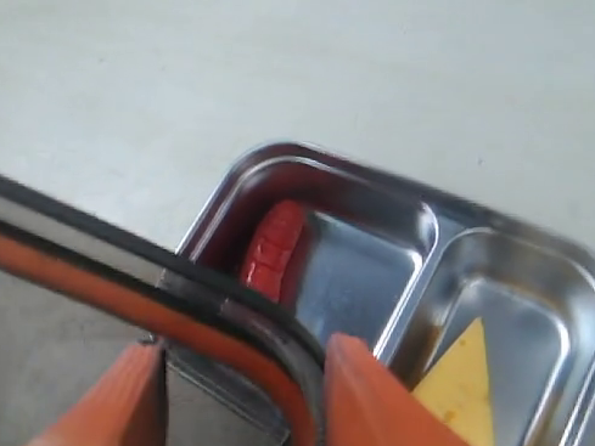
To reach the cheese, the hand has to go right.
The distance between the lens and the cheese is 11.9 inches.
Aligning the fingers with the cheese, as seen in the wrist camera, takes a vertical move of 4.4 inches down.
